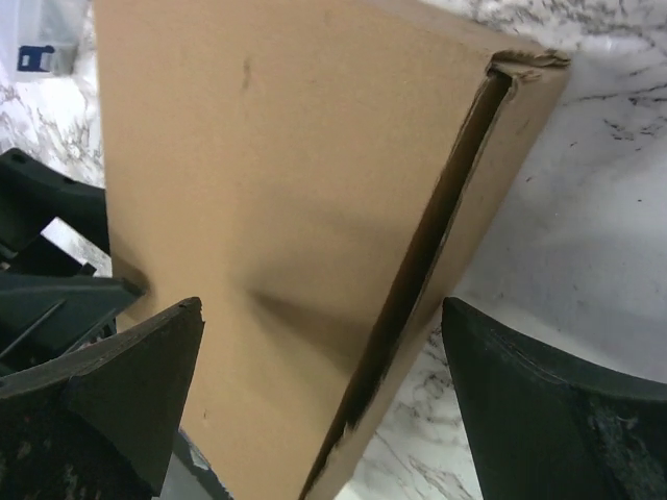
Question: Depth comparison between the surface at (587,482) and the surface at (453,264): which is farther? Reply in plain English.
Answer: The farther one is the surface at (453,264).

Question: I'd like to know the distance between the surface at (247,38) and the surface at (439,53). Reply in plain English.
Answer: Around 6.0cm, point to point.

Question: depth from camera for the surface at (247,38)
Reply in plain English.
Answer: About 11.5cm.

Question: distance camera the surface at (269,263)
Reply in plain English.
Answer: Close to 14.2cm.

